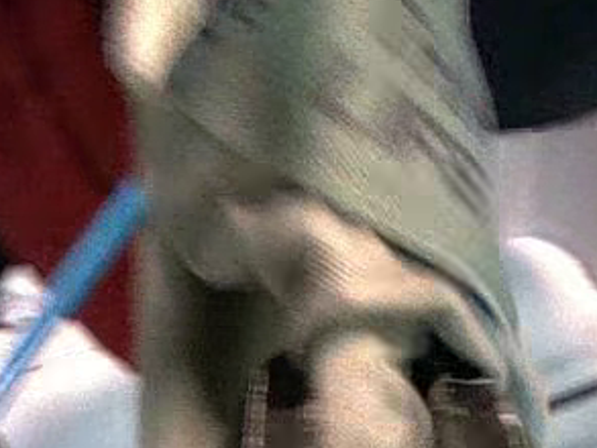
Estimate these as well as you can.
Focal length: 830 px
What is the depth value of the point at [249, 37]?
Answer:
I'd say 110 mm.
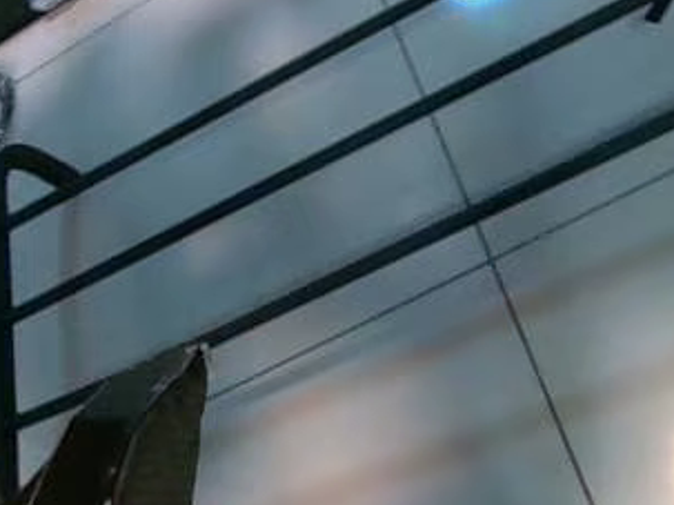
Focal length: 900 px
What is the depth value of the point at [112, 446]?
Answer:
I'd say 87 mm.
